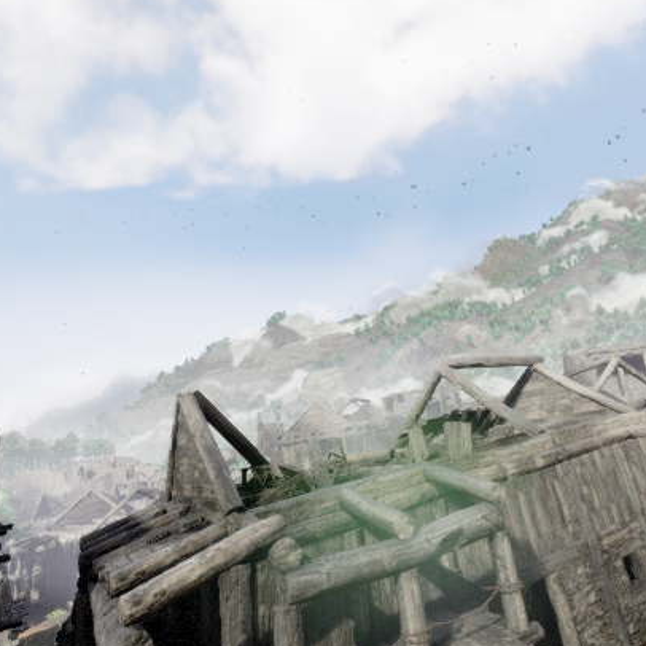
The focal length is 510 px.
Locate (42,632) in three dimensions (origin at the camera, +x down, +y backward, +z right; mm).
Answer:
(21771, -40381, -19162)

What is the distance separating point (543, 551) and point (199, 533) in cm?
868

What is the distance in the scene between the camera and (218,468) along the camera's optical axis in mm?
12230

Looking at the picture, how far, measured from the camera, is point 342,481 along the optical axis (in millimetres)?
14179

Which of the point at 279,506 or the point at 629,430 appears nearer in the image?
the point at 279,506

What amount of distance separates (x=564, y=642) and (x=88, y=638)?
1144cm

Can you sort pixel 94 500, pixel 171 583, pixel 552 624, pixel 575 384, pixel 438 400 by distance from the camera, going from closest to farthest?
pixel 171 583
pixel 552 624
pixel 575 384
pixel 94 500
pixel 438 400

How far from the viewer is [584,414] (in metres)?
18.4

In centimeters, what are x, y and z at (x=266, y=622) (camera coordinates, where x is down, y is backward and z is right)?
(570, -1022, -95)

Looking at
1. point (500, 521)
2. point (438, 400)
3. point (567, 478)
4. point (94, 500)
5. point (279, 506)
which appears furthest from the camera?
point (438, 400)

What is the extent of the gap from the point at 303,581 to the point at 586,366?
98.0ft

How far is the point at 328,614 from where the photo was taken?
1065cm

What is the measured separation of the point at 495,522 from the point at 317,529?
3.67 m

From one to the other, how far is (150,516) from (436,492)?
350 inches

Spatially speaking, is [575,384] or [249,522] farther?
[575,384]

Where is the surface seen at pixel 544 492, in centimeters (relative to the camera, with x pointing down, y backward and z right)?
(475, -1359, 623)

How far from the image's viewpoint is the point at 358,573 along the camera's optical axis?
881 cm

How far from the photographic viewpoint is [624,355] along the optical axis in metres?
42.0

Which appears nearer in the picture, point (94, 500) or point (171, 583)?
point (171, 583)

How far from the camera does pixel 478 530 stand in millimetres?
9822

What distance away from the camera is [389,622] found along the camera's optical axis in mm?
11006

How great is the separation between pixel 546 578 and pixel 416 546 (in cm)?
602

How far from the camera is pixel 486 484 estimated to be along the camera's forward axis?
10428 mm
